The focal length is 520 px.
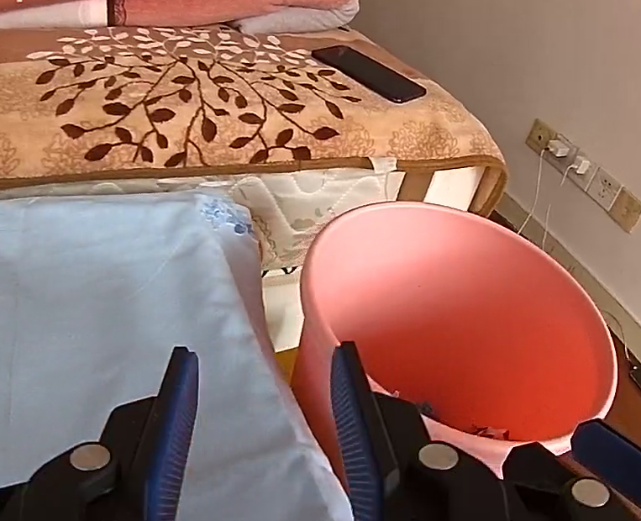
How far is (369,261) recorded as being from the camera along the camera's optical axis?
399 millimetres

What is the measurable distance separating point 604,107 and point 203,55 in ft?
3.636

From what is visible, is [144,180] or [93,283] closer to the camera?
[93,283]

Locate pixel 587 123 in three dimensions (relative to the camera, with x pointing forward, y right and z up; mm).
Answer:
(1248, 741, 359)

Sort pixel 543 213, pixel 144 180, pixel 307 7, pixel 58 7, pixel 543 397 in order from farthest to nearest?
1. pixel 543 213
2. pixel 307 7
3. pixel 58 7
4. pixel 144 180
5. pixel 543 397

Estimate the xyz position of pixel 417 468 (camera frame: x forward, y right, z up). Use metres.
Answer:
(0.080, 0.017, -0.034)

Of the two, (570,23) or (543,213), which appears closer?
(570,23)

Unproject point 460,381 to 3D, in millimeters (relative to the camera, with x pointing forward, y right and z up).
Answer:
(461, 131, -112)

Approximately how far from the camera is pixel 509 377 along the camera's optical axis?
0.414 meters

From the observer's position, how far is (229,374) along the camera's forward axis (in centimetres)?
26.8

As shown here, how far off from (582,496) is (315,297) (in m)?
0.223

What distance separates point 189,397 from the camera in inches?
4.29

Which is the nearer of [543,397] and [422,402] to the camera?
[543,397]

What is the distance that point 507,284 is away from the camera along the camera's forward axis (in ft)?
1.337

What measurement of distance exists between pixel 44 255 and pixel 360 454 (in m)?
0.281

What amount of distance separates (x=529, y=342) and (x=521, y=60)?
1.284 metres

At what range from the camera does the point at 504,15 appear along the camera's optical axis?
141.8 cm

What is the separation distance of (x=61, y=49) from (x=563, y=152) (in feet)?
4.158

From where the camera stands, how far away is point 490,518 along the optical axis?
0.222 ft

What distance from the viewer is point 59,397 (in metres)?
0.233

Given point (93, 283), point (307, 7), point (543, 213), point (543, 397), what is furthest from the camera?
point (543, 213)

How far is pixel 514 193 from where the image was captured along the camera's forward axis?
1.507m

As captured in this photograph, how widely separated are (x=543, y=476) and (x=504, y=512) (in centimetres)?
1.6
